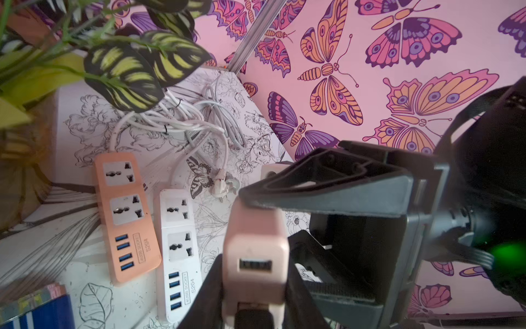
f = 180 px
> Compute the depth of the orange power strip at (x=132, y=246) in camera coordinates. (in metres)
Roughly 0.224 m
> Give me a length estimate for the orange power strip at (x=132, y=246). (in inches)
Roughly 6.2 in
